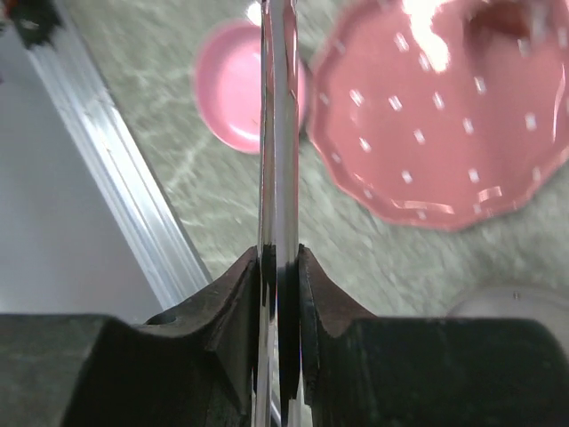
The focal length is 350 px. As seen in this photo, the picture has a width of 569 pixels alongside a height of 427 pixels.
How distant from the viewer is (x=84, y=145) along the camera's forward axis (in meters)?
0.452

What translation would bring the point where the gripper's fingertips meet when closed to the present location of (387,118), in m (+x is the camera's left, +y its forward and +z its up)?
(-0.085, 0.139, 0.095)

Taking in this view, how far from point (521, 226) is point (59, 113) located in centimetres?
54.3

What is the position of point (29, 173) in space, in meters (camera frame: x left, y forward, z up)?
(0.387, 0.512, 0.056)

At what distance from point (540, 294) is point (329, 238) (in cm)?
17.9

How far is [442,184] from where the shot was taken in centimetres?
28.0

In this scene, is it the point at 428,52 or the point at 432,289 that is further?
the point at 432,289

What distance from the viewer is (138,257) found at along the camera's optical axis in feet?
1.489

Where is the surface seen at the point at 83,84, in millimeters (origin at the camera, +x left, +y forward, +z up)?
(261, 433, 160)

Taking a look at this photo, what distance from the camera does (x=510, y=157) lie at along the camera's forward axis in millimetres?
257

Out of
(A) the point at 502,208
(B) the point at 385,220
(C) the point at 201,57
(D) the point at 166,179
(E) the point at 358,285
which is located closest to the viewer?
(A) the point at 502,208

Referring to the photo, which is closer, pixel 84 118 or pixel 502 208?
pixel 502 208

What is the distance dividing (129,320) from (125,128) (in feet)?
0.863

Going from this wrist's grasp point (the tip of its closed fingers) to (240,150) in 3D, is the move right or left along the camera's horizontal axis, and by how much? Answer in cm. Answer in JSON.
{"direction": "left", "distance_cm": 4.4}

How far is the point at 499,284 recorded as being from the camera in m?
0.288

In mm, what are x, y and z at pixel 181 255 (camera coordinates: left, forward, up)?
(133, 424, -54)

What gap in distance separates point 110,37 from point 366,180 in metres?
0.340

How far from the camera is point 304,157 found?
1.099 ft

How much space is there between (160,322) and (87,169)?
0.462 metres

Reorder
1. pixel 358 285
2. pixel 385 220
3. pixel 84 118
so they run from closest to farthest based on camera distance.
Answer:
pixel 385 220
pixel 358 285
pixel 84 118

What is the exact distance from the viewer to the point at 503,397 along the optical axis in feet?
0.096

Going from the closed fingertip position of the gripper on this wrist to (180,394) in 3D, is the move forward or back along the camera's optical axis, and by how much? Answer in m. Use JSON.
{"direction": "back", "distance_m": 0.093}

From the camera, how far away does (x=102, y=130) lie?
436 mm

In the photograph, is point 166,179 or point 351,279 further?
point 166,179

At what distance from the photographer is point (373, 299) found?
0.335m

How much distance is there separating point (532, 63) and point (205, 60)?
0.261 m

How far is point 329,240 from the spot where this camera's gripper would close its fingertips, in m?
0.197
